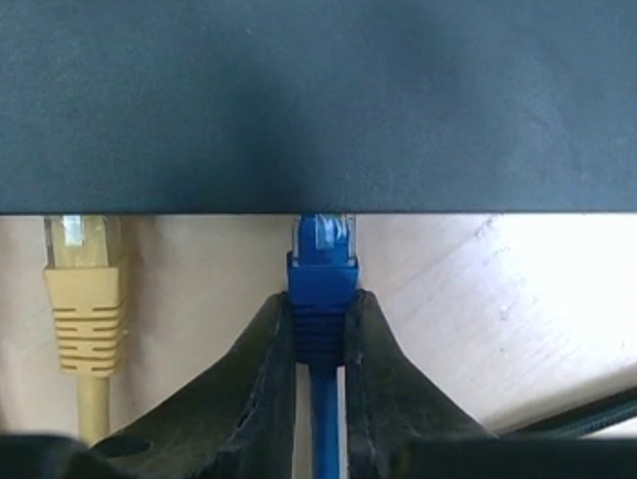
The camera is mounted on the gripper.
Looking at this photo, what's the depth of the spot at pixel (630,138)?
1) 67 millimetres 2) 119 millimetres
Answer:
2) 119 millimetres
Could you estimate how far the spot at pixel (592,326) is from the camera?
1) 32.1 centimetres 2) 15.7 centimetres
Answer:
2) 15.7 centimetres
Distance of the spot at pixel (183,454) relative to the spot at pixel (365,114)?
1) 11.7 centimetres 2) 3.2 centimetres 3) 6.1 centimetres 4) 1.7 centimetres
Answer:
3) 6.1 centimetres
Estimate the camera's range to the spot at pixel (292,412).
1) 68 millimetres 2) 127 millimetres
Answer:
2) 127 millimetres
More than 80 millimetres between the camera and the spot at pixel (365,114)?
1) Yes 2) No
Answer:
1) Yes
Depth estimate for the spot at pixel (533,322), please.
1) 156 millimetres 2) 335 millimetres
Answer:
1) 156 millimetres
